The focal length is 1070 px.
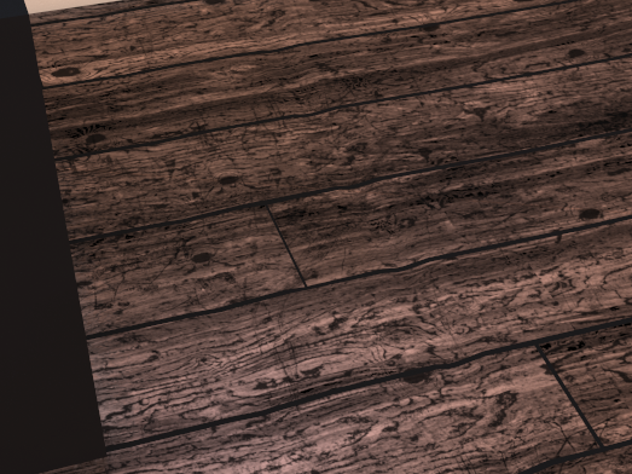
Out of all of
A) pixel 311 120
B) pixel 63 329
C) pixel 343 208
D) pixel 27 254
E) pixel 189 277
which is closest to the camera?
pixel 27 254

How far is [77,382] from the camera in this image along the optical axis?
51.7 inches

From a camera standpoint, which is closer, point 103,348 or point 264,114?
point 103,348

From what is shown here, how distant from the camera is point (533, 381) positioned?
64.6 inches

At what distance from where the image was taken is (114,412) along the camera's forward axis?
1547mm

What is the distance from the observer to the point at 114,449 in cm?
151

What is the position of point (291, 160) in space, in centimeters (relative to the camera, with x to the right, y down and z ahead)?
(-4, -14, 193)

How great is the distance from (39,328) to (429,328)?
2.30 feet

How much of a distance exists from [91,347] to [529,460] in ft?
2.20

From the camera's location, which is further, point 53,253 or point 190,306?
point 190,306

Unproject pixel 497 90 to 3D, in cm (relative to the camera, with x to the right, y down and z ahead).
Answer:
(35, -29, 211)

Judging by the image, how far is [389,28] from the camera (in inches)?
87.5

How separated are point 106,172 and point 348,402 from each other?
2.03 ft

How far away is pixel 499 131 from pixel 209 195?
1.87ft

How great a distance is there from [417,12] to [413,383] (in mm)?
953

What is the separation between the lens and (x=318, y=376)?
5.30ft

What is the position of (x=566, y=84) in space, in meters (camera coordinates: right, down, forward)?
(0.49, -0.30, 2.13)

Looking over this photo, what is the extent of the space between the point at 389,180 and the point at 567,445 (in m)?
0.58

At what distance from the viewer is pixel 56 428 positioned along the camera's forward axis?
54.7 inches

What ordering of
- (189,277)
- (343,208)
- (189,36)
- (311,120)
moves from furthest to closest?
(189,36), (311,120), (343,208), (189,277)

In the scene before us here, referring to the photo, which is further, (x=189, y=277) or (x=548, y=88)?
(x=548, y=88)

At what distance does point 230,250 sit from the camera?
1769mm

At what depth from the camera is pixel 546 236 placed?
6.05 feet
